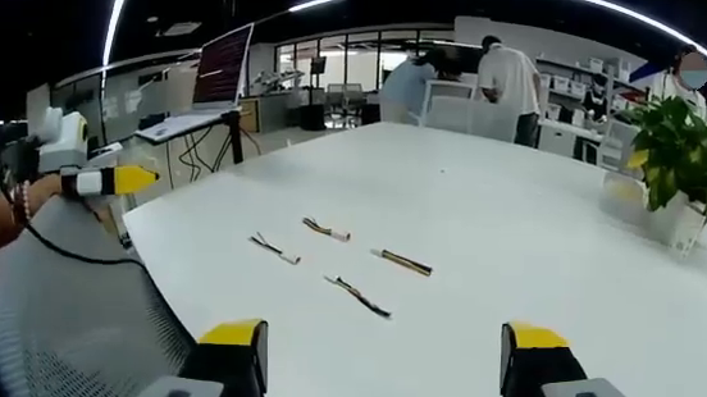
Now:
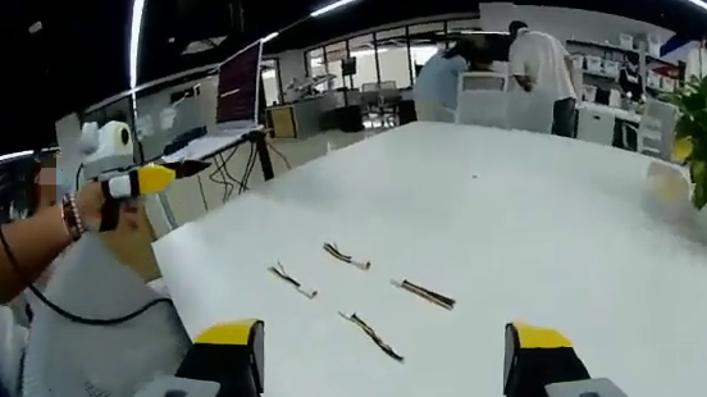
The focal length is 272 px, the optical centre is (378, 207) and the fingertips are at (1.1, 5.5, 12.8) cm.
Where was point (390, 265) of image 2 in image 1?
[370, 238]
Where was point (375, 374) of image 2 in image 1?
[362, 329]
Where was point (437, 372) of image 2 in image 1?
[423, 328]
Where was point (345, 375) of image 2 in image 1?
[334, 332]
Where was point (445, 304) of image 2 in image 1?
[423, 271]
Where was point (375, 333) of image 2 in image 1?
[361, 294]
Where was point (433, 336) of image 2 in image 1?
[416, 298]
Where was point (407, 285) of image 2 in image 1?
[387, 254]
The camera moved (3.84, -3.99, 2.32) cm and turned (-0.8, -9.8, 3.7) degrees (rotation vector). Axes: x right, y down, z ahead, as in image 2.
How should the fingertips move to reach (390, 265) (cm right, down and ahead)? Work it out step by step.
In image 1: (370, 238)
Lens distortion: small
Corrected for the turn = (370, 238) rotated by (0.8, 9.8, -3.7) degrees = (419, 233)
Disparity in y = 233 − 265 = -32 px
Pixels from centre = 233 − 207 = 26 px
Depth = (focal length × move down − pixels from centre × move ahead) / disparity = (272 × (-3.99) − 26 × 2.32) / (-32) = (-1085.28 − 60.32) / (-32) = -1145.6 / (-32) = 35.8 cm
Right of the camera = (x − centre x) × depth / focal length = (390 − 378) × 35.8 / 272 = 1.6 cm
Down from the camera = (y − centre y) × depth / focal length = (265 − 207) × 35.8 / 272 = 7.6 cm
Offset = (right, down, depth) − fingertips = (1.6, 7.6, 35.8) − (1.1, 5.5, 12.8) = (0.5, 2.1, 23.0) cm
Between the fingers? no
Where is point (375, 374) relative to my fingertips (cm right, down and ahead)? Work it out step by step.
In image 1: (362, 329)
Lens distortion: too large to triangulate
Estimated depth ≈ 21.2 cm
Right of the camera ≈ -0.2 cm
Down from the camera ≈ 15.1 cm
Offset = (right, down, depth) − fingertips = (-0.2, 15.1, 21.2) − (1.1, 5.5, 12.8) = (-1.3, 9.6, 8.4) cm
Between the fingers? no
